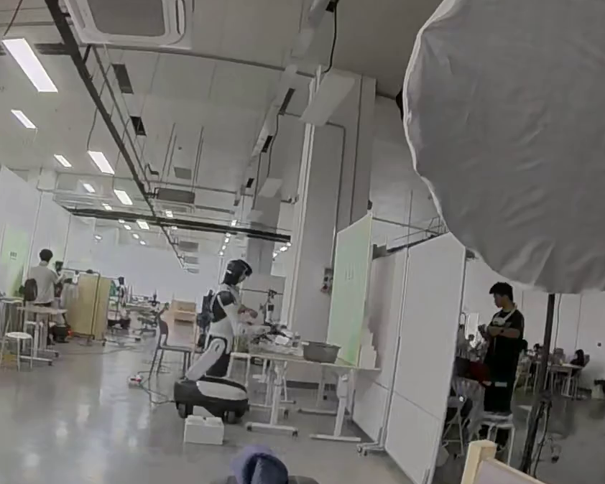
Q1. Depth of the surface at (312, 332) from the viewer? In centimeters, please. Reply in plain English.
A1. The camera is separated from the surface at (312, 332) by 556 cm.

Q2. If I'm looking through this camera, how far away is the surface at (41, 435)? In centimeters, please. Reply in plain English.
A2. The surface at (41, 435) lies at roughly 236 cm from the camera.

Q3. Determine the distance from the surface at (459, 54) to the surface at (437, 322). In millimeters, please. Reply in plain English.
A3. The vector from the surface at (459, 54) to the surface at (437, 322) has a length of 2169 mm.

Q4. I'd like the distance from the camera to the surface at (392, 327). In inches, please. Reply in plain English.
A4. The distance from the camera to the surface at (392, 327) is 134 in.

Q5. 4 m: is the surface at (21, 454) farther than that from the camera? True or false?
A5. False

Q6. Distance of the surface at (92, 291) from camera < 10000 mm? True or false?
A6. True

